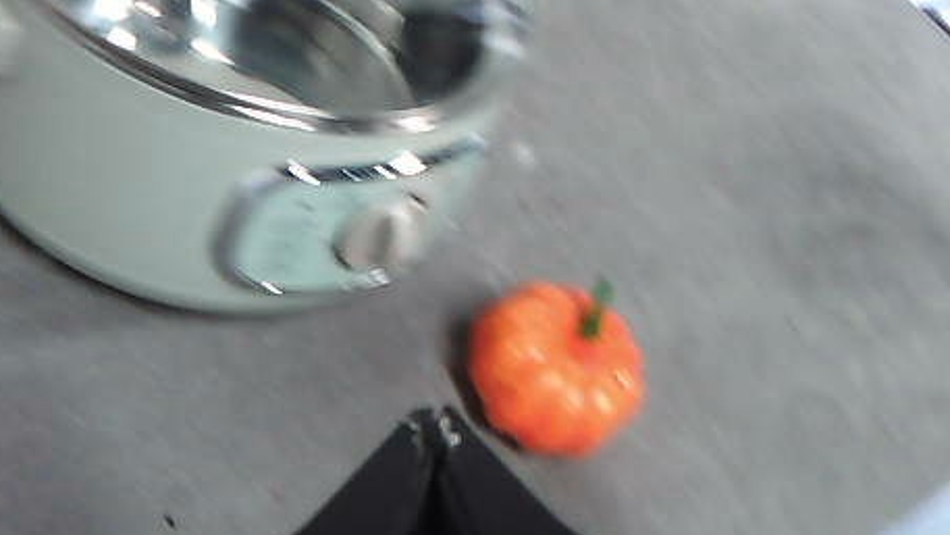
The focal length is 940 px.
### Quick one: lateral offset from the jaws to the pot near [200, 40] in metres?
0.128 metres left.

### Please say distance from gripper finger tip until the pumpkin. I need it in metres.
0.305 metres.

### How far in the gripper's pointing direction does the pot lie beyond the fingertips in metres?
0.412 metres.

